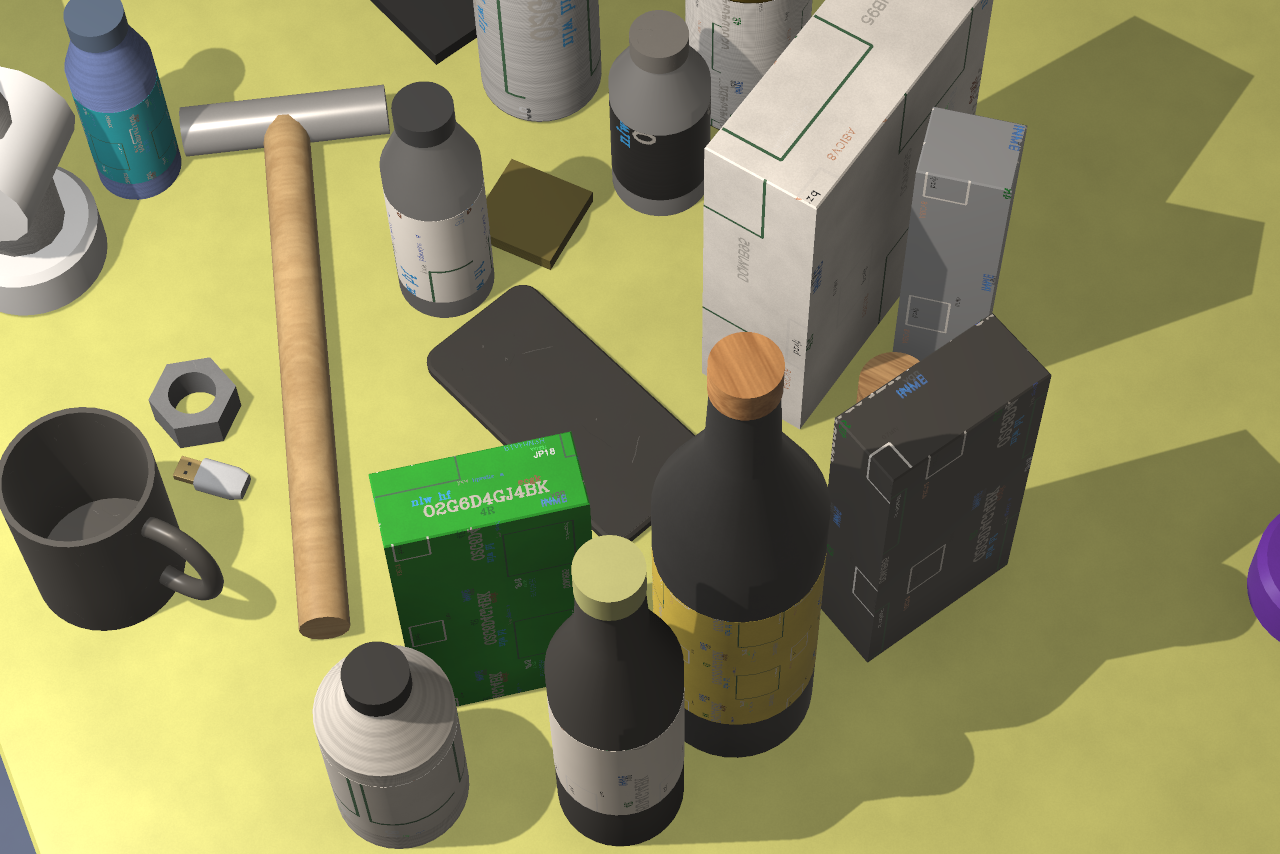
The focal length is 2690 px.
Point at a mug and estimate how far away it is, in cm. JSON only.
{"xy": [87, 497], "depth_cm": 134.3}
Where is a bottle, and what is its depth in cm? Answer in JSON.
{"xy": [742, 557], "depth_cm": 110.9}
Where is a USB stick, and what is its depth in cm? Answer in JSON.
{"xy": [213, 477], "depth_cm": 134.7}
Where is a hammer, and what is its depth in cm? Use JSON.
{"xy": [299, 313], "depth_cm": 137.6}
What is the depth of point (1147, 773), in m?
1.27
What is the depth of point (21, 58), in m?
1.49
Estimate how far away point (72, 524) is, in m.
1.34
